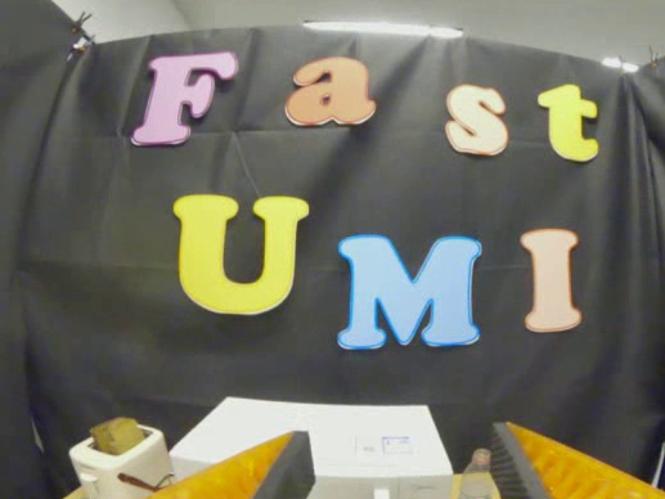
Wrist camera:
Measure the straight-line distance from the surface at [571, 340] to the surface at [497, 68].
A: 380.1 cm
B: 725.7 cm
C: 104.3 cm
D: 199.1 cm
C: 104.3 cm
Estimate, in the real 3D scene, the distance from the surface at [422, 131] to the surface at [387, 256].
A: 43.2 cm
B: 60.9 cm
C: 85.9 cm
A: 43.2 cm
Quick one: depth of the surface at [64, 279]?
A: 29.7 cm
B: 16.3 cm
C: 98.6 cm
D: 54.2 cm
C: 98.6 cm
Estimate the real-world distance between the surface at [542, 133] and the surface at [618, 335].
A: 77.0 cm
B: 36.7 cm
A: 77.0 cm
How far is the surface at [497, 68] beyond the surface at [618, 335] as seen from the camera?
A: 30.8 cm
B: 47.2 cm
C: 72.2 cm
D: 20.2 cm
D: 20.2 cm
